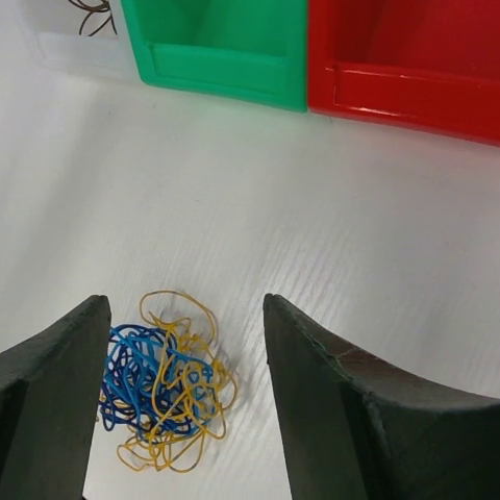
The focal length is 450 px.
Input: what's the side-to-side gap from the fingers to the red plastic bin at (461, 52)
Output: 14.4 centimeters to the right
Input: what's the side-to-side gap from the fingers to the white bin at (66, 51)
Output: 9.2 centimeters to the left
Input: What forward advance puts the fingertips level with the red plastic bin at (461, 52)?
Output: 14.6 centimeters
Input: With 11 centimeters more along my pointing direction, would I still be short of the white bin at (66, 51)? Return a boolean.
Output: True
